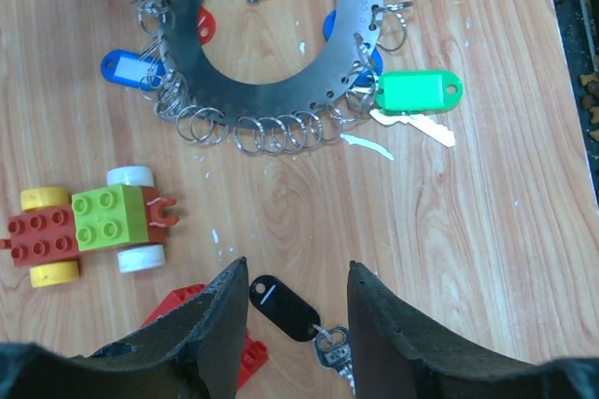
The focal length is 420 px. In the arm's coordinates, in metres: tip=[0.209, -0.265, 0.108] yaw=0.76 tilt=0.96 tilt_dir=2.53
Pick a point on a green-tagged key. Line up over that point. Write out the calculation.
Green-tagged key: at (422, 90)
Spot straight below the gripper: (342, 257)
Error right in the image ≈ 0.044 m
Error up in the image ≈ 0.094 m
Image right, in the arm's axes = (cos(yaw), sin(yaw)) = (cos(0.76), sin(0.76)) = (0.725, 0.689)
Image up, in the arm's axes = (-sin(yaw), cos(yaw)) = (-0.689, 0.725)
Move = error right × image right + error up × image up = 0.044 × (0.725, 0.689) + 0.094 × (-0.689, 0.725) = (-0.033, 0.098) m
Target = tip + move = (0.209, -0.265) + (-0.033, 0.098) = (0.176, -0.167) m
Distance to move = √((-0.033)² + 0.098²) = 0.103 m
Lined up to begin with (within 0.02 m)? 0.103 ≥ 0.02, so no
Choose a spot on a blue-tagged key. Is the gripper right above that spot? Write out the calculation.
Blue-tagged key: at (126, 69)
Spot straight below the gripper: (342, 257)
Error right in the image ≈ -0.142 m
Error up in the image ≈ 0.119 m
Image right, in the arm's axes = (cos(yaw), sin(yaw)) = (cos(0.76), sin(0.76)) = (0.725, 0.689)
Image up, in the arm's axes = (-sin(yaw), cos(yaw)) = (-0.689, 0.725)
Move = error right × image right + error up × image up = -0.142 × (0.725, 0.689) + 0.119 × (-0.689, 0.725) = (-0.185, -0.012) m
Target = tip + move = (0.209, -0.265) + (-0.185, -0.012) = (0.024, -0.277) m
Distance to move = √((-0.185)² + (-0.012)²) = 0.185 m
Lined up (within 0.02 m)? 0.185 ≥ 0.02, so no
